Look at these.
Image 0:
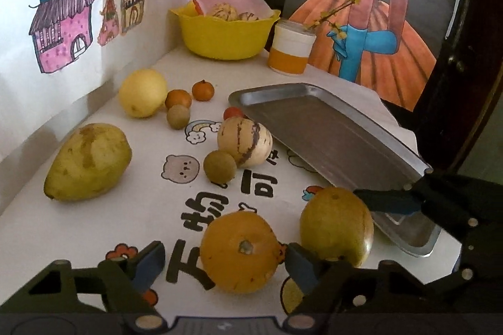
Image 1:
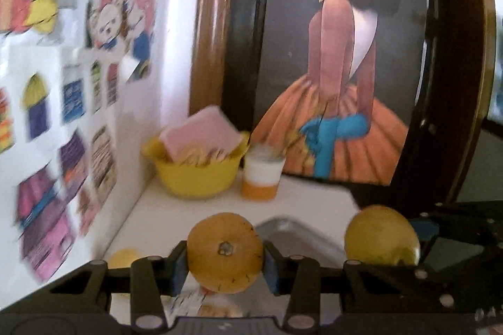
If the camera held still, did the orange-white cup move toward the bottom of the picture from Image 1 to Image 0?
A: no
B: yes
A
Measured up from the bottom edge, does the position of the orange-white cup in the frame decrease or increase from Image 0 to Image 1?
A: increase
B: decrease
B
